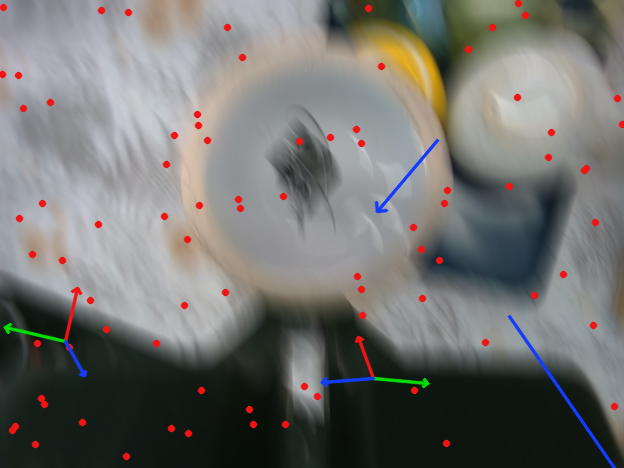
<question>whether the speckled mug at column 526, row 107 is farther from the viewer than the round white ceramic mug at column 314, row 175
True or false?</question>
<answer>True</answer>
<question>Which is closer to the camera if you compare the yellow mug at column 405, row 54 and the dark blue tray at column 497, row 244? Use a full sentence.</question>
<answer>Checking the yellow mug at column 405, row 54 against the dark blue tray at column 497, row 244, the one with less depth is the yellow mug.</answer>
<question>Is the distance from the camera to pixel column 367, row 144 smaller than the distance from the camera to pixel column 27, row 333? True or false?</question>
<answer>True</answer>
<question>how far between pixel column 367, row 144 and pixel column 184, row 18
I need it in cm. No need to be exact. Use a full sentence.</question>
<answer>A string stretched from pixel column 367, row 144 to pixel column 184, row 18 would measure 38cm.</answer>
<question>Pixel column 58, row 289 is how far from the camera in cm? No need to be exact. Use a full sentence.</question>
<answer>From where the picture was taken, pixel column 58, row 289 is about 45cm away.</answer>
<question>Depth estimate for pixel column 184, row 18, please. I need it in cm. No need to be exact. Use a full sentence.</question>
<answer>Along the camera's viewing axis, pixel column 184, row 18 is 39cm out.</answer>
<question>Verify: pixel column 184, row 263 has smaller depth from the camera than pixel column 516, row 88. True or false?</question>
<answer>False</answer>
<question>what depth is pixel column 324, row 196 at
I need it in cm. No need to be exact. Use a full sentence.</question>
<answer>The z-distance from the camera to pixel column 324, row 196 is 10cm.</answer>
